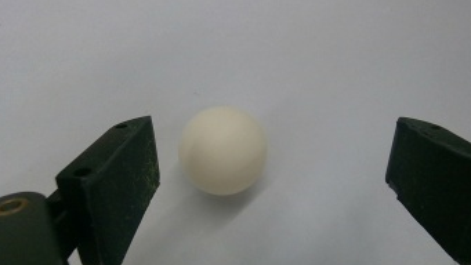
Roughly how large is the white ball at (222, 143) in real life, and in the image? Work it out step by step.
True size ≈ 3.8 cm
Opposite edges: (222, 106), (222, 195)
Size in pixels = 195 − 106 = 89 px
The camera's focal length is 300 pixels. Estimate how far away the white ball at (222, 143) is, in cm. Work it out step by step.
Distance from the camera = focal length × true size ÷ size in pixels = 300 × 3.8 ÷ 89 = 12.8 cm
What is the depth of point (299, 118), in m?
0.175
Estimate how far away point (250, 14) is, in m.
0.202
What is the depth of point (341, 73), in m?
0.195
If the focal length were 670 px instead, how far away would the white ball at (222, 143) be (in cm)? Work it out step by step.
Distance from the camera = focal length × true size ÷ size in pixels = 670 × 3.8 ÷ 89 = 28.6 cm
